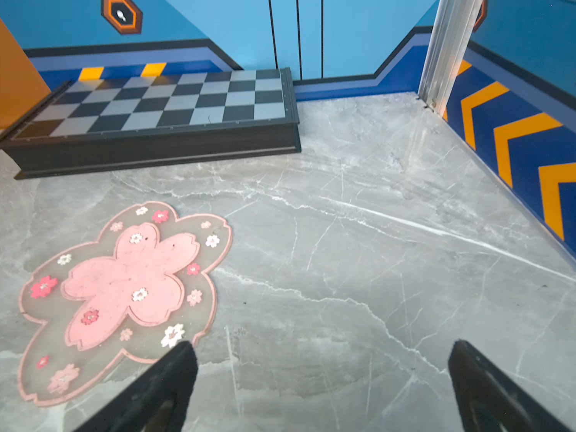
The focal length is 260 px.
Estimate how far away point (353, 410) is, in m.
0.15
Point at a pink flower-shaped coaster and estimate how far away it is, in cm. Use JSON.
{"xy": [121, 297], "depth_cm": 19.6}
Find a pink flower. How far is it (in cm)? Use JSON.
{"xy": [65, 375], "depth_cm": 16.3}
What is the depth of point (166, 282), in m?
0.20
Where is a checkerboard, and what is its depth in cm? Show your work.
Pixel: (190, 99)
Edge pixels: (38, 111), (282, 93)
Size in pixels = √((282 - 38)² + (111 - 93)²) = 245 px
Physical size ≈ 29.0 cm
Distance = focal length × physical size / size in pixels = 260 × 29.0 / 245 = 30.8 cm
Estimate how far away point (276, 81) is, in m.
0.36
